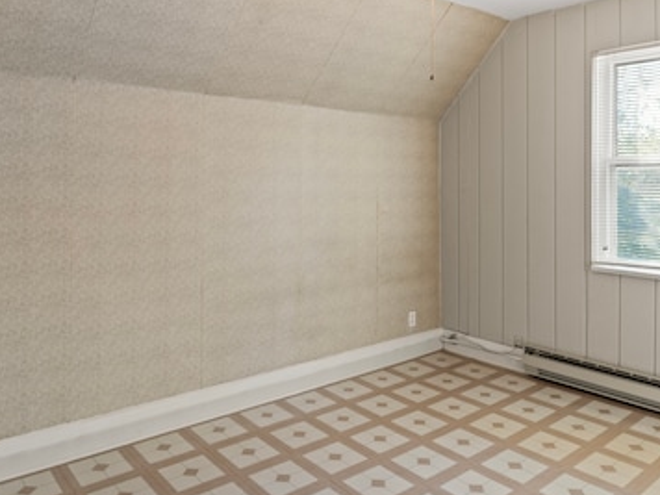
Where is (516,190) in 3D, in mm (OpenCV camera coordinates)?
(1387, -433, 4226)

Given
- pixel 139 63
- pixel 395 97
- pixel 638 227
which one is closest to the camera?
pixel 139 63

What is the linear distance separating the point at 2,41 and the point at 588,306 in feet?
12.2

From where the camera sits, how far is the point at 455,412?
11.8 feet

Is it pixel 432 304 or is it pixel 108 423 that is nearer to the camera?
pixel 108 423

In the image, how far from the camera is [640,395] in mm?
3558

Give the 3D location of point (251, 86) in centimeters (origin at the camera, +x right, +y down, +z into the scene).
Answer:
(-49, -102, 359)

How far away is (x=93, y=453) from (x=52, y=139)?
5.37 feet

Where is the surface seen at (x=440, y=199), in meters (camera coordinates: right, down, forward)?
(0.94, -0.42, 4.87)

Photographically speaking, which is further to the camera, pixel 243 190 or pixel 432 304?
pixel 432 304

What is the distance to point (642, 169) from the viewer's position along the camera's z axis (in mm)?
3601

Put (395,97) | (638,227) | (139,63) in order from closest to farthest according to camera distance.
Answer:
(139,63) → (638,227) → (395,97)

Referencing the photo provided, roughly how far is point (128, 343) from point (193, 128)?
129 centimetres

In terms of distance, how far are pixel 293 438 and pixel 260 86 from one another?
212cm

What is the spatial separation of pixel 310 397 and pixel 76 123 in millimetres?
2202

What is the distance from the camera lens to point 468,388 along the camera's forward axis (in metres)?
4.00

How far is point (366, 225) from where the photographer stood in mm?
4410

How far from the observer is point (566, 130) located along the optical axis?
3881 mm

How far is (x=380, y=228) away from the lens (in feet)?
14.8

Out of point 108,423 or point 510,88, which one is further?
point 510,88

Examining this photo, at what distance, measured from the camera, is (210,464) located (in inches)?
118

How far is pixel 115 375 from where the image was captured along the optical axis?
3252 millimetres

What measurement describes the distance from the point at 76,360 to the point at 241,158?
150 centimetres
